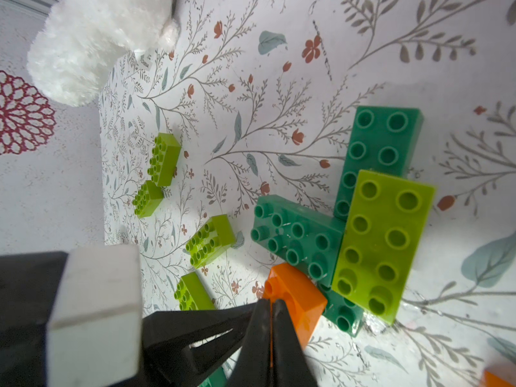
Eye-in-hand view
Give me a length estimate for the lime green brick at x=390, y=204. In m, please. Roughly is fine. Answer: 0.06
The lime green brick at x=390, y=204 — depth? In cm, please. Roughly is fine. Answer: 10
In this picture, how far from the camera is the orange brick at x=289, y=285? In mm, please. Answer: 130
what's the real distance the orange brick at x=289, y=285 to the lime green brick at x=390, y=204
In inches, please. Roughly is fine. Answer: 3
